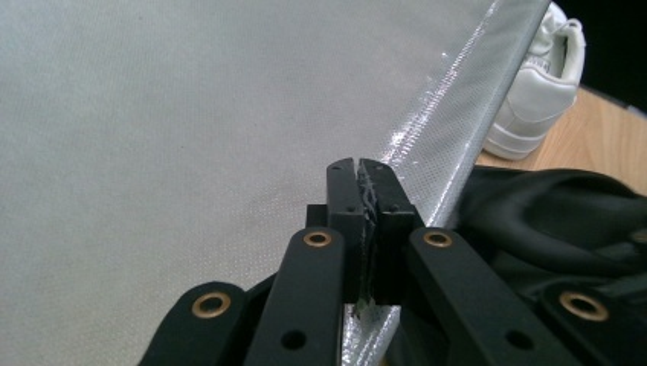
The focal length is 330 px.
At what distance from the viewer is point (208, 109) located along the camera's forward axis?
14.3 cm

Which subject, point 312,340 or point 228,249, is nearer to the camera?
point 312,340

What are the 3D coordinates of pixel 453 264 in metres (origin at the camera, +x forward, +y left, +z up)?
(0.064, -0.025, -0.016)

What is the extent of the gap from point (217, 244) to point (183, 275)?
0.013 m

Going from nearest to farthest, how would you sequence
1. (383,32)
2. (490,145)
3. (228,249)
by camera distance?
(228,249)
(383,32)
(490,145)

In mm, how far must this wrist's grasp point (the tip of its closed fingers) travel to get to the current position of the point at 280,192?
30

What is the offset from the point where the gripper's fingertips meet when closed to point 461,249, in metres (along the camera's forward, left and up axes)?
(-0.043, -0.019, -0.012)

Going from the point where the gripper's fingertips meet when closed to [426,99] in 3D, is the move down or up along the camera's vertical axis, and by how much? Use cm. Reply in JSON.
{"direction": "up", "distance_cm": 4.0}

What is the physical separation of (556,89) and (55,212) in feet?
1.215

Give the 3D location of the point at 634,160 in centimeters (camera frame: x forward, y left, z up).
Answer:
(39.7, -37.5, 2.7)

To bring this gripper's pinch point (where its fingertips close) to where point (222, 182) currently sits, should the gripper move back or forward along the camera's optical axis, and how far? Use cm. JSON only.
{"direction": "forward", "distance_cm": 2.0}

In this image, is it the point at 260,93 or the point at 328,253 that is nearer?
the point at 328,253

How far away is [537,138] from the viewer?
34.4 cm

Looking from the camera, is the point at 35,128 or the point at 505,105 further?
the point at 505,105

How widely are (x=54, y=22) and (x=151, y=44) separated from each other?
4.6 centimetres

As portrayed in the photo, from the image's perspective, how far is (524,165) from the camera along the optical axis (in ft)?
1.234

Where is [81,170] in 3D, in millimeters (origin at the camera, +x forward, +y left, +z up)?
(128, 94, 5)

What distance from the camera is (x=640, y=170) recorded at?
0.391m

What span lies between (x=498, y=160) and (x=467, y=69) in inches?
10.21

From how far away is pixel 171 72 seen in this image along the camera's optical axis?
14.7 cm

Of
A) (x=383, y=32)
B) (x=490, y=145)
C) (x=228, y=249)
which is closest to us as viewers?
(x=228, y=249)

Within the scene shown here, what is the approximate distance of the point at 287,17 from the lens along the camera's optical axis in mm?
165

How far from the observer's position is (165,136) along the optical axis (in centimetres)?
13.7

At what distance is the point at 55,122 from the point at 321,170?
0.360 ft

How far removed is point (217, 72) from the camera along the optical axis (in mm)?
150

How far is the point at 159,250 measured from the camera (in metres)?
0.103

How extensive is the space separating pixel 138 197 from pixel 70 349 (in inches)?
2.14
